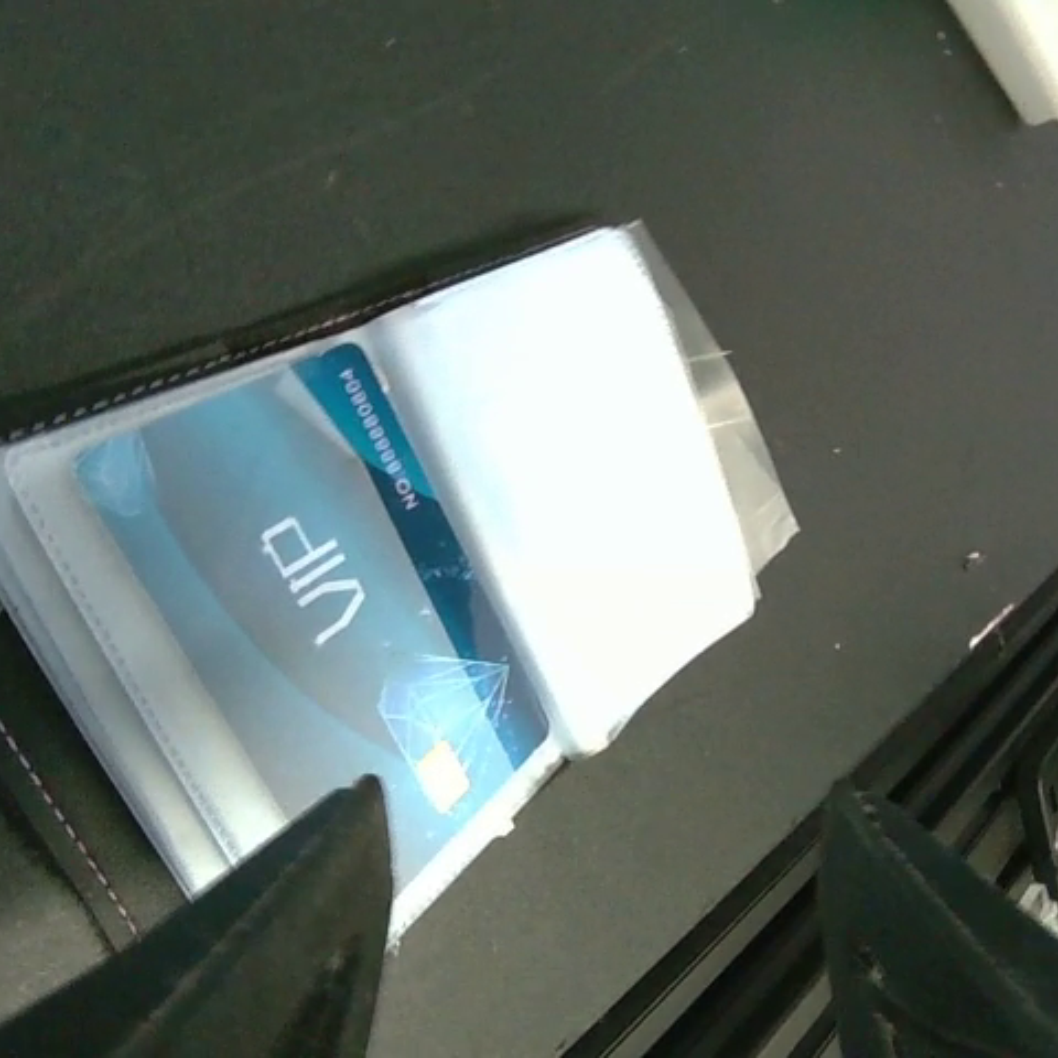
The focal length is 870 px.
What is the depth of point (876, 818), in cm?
8.3
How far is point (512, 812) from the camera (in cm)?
16.6
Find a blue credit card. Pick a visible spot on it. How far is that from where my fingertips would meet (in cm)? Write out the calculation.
Where the fingertips would meet: at (606, 835), depth ≈ 9.6 cm
Blue credit card: at (278, 523), depth ≈ 13.6 cm
Ahead = object depth - fingertip depth = 13.6 - 9.6 = 4.0 cm
Right of the fingertips ≈ -5.1 cm
Down from the fingertips ≈ -3.5 cm
Straight-line distance = √(ahead² + right² + down²) = √(4.0² + (-5.1)² + (-3.5)²) = 7.4 cm
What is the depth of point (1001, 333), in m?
0.364
